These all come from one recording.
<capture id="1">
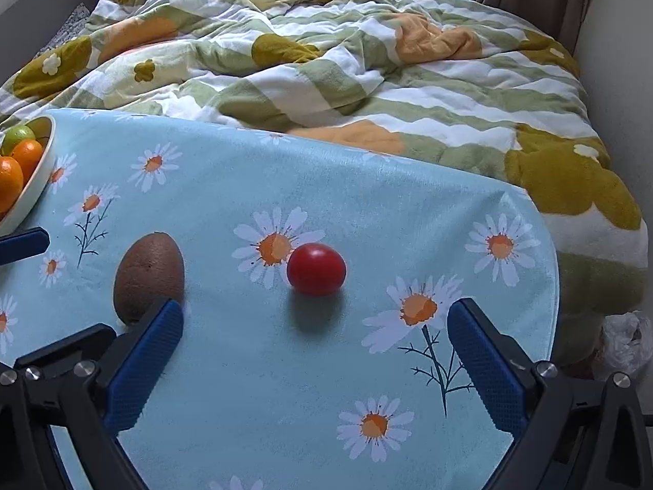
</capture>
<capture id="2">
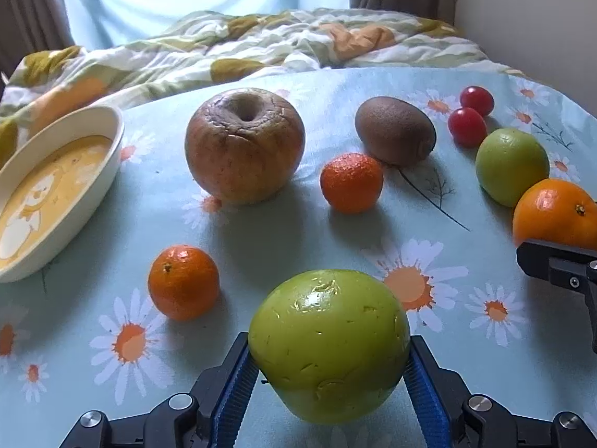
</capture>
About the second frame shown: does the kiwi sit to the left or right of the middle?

Right

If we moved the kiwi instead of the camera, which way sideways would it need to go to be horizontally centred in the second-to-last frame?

Right

